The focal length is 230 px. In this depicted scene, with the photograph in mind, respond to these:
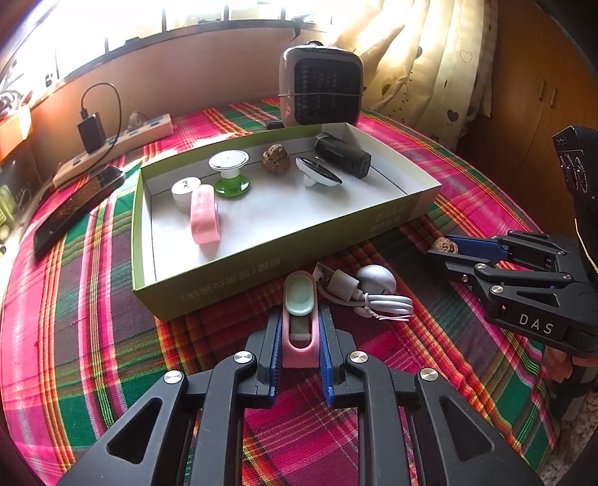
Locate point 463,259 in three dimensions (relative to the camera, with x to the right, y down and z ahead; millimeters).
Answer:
(105, 3, 120)

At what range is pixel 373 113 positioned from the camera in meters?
0.436

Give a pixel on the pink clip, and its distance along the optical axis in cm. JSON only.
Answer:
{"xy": [299, 336], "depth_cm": 10.1}

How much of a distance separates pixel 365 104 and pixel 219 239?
607mm

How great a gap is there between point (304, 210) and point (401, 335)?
12.0 cm

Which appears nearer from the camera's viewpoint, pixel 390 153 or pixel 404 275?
pixel 404 275

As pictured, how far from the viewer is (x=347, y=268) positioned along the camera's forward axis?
0.153 metres

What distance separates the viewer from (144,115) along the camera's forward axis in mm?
324

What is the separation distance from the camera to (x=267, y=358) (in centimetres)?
7.7

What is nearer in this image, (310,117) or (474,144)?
(310,117)

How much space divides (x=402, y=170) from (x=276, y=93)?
1.458 ft

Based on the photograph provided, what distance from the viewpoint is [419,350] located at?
0.117m

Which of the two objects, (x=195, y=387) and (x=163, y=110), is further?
(x=163, y=110)

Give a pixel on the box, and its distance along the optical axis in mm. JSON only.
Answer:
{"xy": [261, 261], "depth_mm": 121}

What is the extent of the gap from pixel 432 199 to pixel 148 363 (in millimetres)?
250

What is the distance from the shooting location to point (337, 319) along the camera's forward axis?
5.12 inches

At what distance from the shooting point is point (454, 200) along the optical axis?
0.729 feet

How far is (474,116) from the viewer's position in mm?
587

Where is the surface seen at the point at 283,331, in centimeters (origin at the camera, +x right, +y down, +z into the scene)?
(-0.7, 3.5, 10.1)
